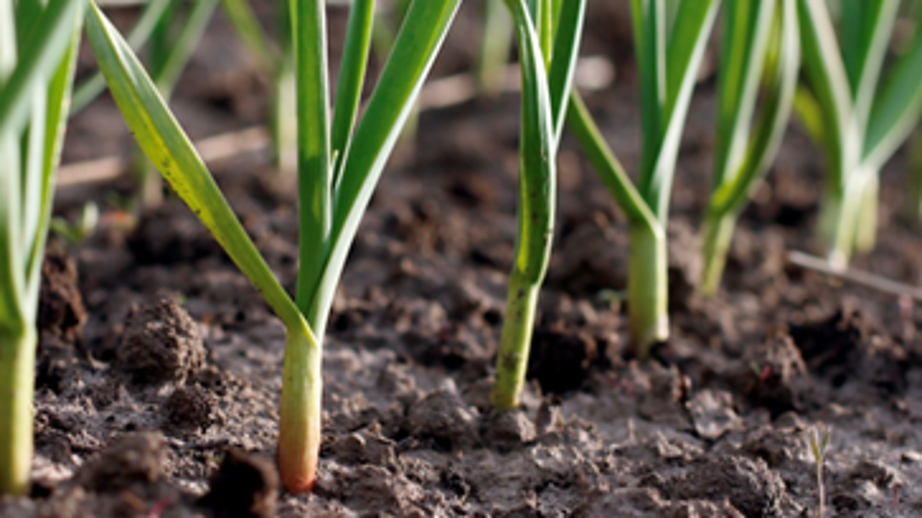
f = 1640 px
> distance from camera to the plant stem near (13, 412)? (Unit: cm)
39.8 cm
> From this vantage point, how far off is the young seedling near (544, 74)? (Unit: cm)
43.4 cm
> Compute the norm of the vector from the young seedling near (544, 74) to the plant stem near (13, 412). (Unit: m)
0.160 m
